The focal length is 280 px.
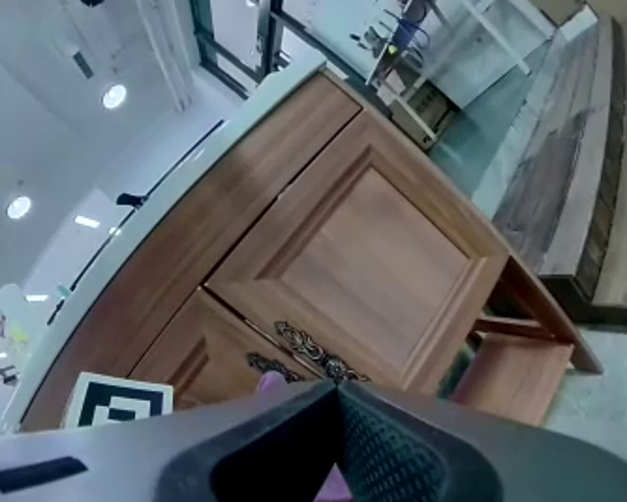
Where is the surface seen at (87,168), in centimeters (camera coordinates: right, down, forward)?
(-423.8, -150.2, 449.3)

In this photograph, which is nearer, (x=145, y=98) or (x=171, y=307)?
(x=171, y=307)

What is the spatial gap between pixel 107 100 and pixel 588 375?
6.305 metres

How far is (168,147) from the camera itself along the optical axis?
5276mm

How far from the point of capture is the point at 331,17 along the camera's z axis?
2.614 m

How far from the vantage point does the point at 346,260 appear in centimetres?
30.6

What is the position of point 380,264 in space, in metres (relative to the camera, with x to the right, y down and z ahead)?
(0.075, 0.015, 0.312)

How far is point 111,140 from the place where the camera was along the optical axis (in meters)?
4.652

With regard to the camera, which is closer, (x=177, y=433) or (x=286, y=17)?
(x=177, y=433)

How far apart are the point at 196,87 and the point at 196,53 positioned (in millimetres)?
691

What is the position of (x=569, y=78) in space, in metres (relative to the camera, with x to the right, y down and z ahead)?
(1.104, -0.765, 0.833)

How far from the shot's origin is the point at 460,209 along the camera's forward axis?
32.9cm

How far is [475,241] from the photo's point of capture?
1.087 feet

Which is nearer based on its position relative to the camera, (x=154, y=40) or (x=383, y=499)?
(x=383, y=499)

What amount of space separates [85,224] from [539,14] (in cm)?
686.3

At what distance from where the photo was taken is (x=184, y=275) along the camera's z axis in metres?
0.270

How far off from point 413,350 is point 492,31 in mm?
1692

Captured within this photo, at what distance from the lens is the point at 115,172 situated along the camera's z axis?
5.010m

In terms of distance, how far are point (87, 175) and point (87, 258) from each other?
1539 mm

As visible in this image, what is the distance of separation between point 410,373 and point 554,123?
1088 millimetres

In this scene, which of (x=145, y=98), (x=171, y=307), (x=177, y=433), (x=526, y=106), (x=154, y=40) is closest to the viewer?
(x=177, y=433)

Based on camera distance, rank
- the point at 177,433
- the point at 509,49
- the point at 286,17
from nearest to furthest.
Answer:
the point at 177,433
the point at 509,49
the point at 286,17

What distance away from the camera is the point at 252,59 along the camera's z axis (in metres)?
4.050
